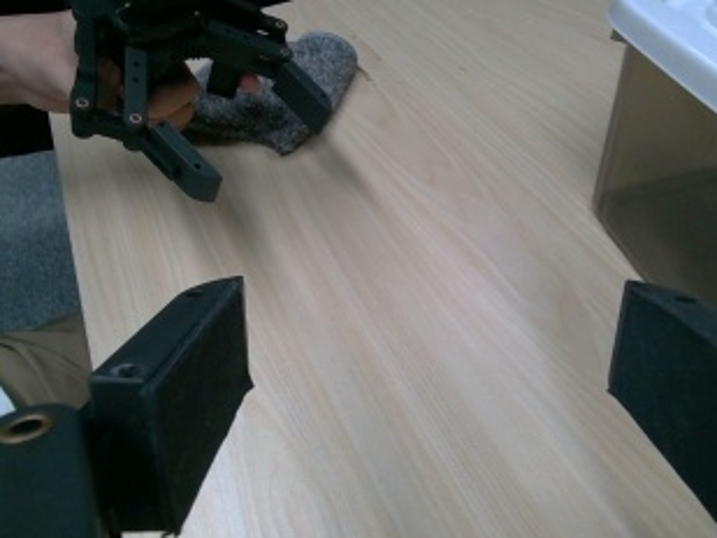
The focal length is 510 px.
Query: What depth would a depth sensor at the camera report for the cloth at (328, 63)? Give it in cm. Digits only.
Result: 42.4
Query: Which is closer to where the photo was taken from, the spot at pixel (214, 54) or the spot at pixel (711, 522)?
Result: spot at pixel (711, 522)
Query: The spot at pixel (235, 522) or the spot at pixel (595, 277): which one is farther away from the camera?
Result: spot at pixel (595, 277)
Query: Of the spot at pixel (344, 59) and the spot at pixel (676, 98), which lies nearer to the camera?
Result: spot at pixel (676, 98)
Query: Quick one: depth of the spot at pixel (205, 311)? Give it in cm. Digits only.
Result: 8.3
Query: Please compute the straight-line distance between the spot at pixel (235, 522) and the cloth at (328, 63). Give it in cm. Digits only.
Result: 34.9
